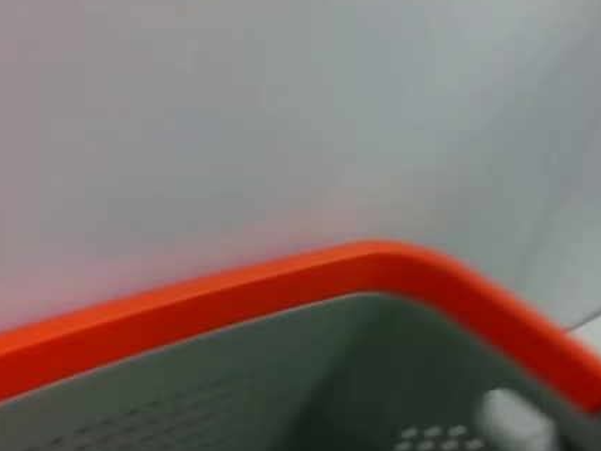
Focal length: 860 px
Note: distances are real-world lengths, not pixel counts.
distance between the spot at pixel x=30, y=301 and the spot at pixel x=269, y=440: 16.6 cm.
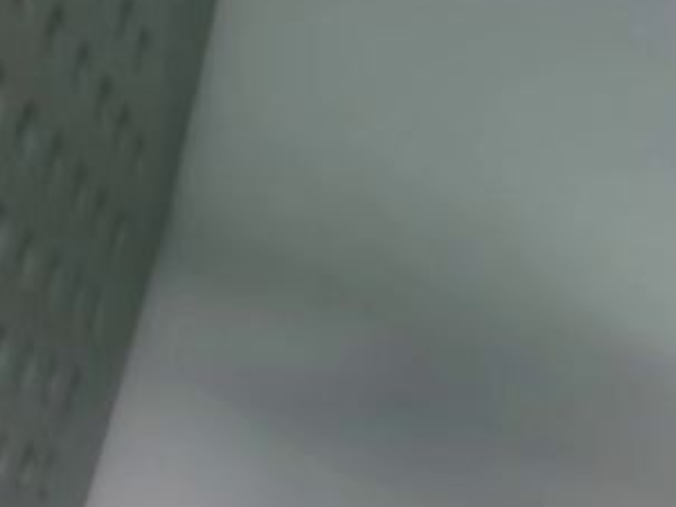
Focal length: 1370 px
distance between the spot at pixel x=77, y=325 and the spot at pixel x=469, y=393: 6.3 cm.
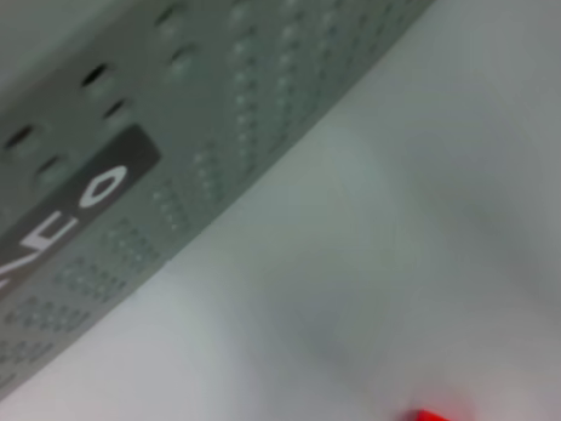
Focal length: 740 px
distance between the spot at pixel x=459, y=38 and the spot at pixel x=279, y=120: 8.5 cm.
